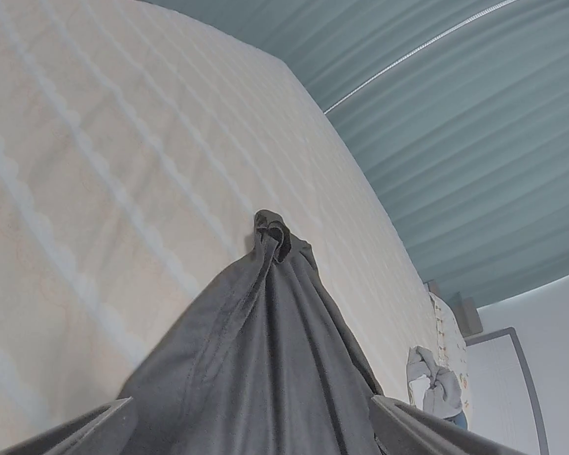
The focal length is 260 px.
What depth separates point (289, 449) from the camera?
7.47 inches

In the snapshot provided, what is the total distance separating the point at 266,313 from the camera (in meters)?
0.27

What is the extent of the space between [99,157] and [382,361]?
0.57 metres

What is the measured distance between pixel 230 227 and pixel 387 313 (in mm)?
508

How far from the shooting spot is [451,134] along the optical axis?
1299 mm

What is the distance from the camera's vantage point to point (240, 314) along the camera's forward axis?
0.771 feet

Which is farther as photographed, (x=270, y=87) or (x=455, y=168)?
(x=455, y=168)

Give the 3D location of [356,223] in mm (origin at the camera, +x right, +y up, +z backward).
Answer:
(200, 16, -713)

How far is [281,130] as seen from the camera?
58.7 cm

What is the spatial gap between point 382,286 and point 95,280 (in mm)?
675

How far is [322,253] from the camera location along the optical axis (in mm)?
446

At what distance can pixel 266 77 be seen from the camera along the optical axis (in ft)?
2.50

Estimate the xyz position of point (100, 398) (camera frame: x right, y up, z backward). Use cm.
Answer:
(-11.5, -10.4, -11.1)

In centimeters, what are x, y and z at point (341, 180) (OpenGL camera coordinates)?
(17.7, 14.9, -80.7)

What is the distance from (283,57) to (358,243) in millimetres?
1296

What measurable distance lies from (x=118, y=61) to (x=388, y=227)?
3.619 ft

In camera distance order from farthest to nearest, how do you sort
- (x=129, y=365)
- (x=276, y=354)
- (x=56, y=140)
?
(x=276, y=354) → (x=56, y=140) → (x=129, y=365)

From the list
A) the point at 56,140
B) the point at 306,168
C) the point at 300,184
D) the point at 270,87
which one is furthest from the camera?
the point at 270,87

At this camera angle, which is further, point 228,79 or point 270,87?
point 270,87

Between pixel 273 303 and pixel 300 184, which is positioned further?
pixel 300 184

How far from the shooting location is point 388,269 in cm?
79.9

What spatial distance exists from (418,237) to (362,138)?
0.71 metres

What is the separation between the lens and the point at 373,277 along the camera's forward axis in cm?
62.9
